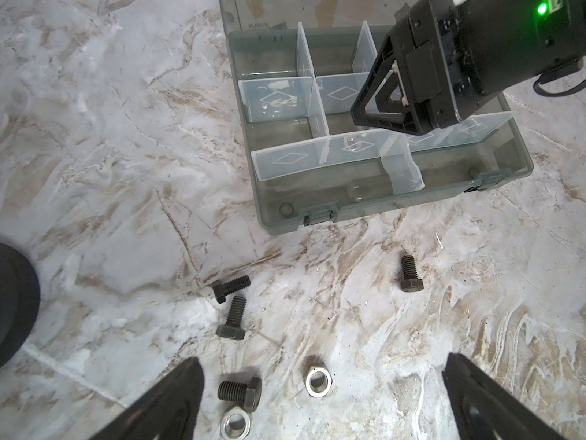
Tell me how far the end effector's fingertips are from the black screw at pixel (230, 330).
[a] 7.1 centimetres
[b] 28.6 centimetres
[c] 14.3 centimetres
c
